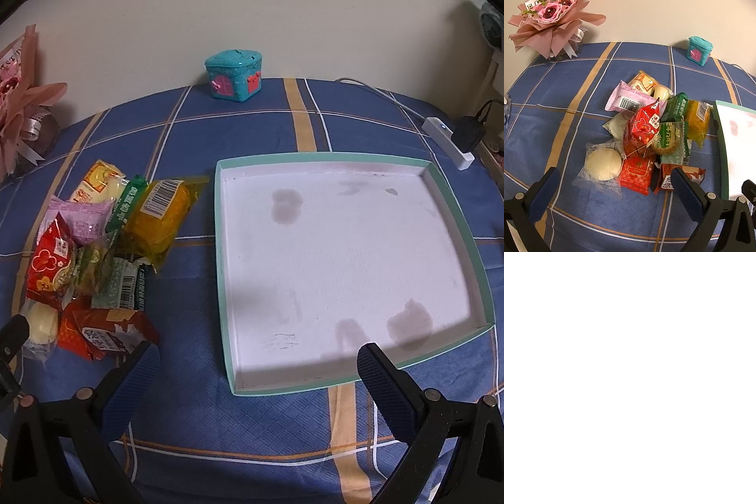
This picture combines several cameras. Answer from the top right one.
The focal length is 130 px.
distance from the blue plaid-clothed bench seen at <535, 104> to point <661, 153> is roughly 14.0 inches
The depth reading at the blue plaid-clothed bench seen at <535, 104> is 11.9 inches.
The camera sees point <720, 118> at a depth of 10.4 inches.
